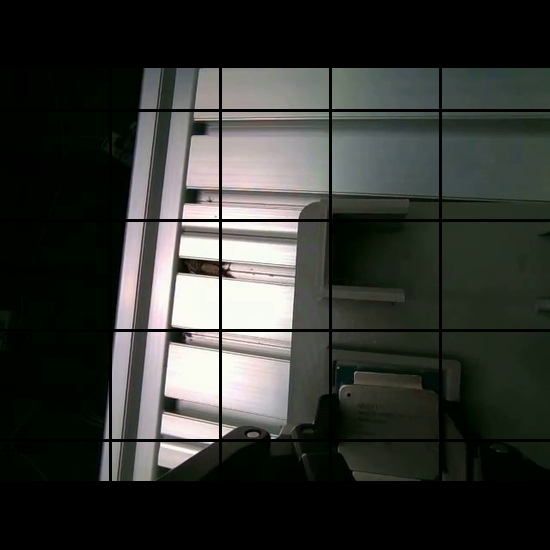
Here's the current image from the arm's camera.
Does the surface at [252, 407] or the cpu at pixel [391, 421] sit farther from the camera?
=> The surface at [252, 407]
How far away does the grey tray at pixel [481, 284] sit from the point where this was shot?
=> Approx. 12.8 centimetres
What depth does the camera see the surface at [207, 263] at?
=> Approx. 18.0 centimetres
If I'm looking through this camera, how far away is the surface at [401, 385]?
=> Approx. 11.5 centimetres
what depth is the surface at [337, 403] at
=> Approx. 11.8 centimetres
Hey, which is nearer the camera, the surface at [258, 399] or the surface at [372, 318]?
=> The surface at [372, 318]
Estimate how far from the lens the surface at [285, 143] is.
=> Approx. 17.2 centimetres
